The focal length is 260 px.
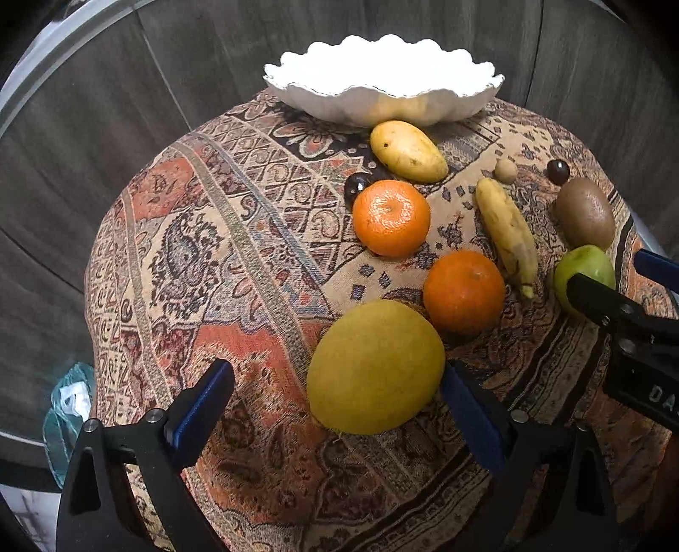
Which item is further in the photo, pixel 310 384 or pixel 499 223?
pixel 499 223

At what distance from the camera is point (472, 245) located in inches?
6.39

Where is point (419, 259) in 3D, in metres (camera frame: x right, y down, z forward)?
(0.054, -0.019, 0.162)

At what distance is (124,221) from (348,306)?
28.8 centimetres

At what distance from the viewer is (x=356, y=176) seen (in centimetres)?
17.4

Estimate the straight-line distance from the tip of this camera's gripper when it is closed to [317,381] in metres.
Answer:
0.034

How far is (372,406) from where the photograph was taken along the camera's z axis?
0.290ft

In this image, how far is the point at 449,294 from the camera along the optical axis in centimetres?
11.7

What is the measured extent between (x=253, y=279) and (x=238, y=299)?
0.057 ft

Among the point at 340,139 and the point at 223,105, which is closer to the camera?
the point at 340,139

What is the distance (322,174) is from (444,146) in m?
0.126

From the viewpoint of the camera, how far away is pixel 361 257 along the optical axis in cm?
16.8

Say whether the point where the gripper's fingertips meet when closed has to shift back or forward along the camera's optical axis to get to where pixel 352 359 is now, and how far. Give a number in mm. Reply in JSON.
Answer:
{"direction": "back", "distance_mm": 37}

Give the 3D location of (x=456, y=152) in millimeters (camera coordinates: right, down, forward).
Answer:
(116, -132, 209)

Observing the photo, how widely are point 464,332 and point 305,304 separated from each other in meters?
0.092

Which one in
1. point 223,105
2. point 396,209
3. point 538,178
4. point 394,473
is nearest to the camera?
point 394,473

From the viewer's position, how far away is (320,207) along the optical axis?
192 millimetres

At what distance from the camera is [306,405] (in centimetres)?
12.8

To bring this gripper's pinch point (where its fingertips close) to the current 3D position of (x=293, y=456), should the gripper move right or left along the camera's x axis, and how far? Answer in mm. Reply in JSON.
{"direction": "left", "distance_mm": 23}

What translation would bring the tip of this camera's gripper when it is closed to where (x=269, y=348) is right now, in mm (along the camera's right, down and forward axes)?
(-39, 0, 16)

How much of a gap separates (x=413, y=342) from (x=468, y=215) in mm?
130

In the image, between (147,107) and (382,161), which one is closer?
(382,161)

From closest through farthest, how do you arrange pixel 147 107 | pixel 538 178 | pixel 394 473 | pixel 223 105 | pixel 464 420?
pixel 464 420, pixel 394 473, pixel 538 178, pixel 147 107, pixel 223 105

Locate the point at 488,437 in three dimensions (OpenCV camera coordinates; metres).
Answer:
(0.048, 0.047, 0.062)

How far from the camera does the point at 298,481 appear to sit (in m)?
0.109

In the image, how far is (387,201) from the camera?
14.2 centimetres

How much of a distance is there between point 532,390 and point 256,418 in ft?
0.524
